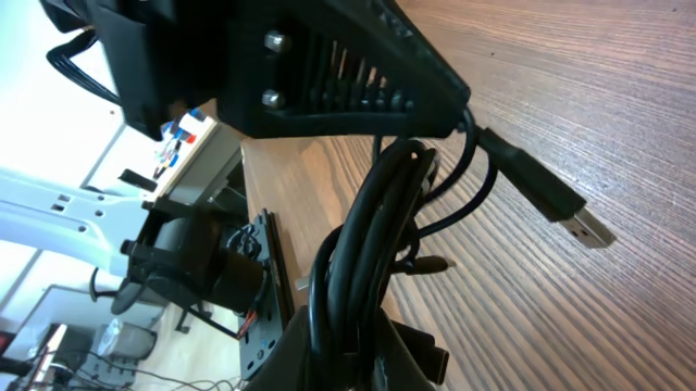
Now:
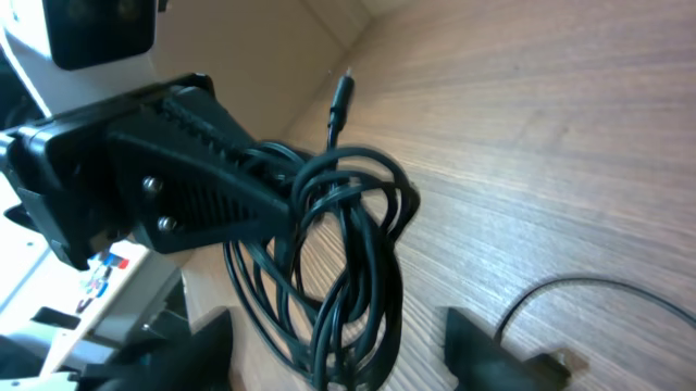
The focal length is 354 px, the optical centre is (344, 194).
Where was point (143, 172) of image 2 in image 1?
moved
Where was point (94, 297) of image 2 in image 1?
[167, 166]
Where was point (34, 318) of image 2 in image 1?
[120, 177]
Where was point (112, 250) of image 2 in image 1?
[181, 124]
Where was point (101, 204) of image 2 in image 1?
moved
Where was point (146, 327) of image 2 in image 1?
[211, 199]
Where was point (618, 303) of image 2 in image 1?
out of view
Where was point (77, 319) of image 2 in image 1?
[154, 184]
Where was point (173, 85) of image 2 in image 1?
out of view
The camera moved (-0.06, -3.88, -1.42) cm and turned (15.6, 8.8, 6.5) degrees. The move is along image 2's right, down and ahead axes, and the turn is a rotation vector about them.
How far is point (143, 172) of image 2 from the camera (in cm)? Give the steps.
In image 1: it moved, so can't triangulate
Estimated depth ≈ 13.6 cm
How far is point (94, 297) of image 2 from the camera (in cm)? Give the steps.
In image 1: (167, 166)
Lens distortion: small
Corrected for the turn = (167, 166) rotated by (-15.6, -8.8, -6.5) degrees = (90, 292)
Parallax in y = 292 - 297 = -5 px, too small to triangulate
Estimated depth ≈ 180.6 cm
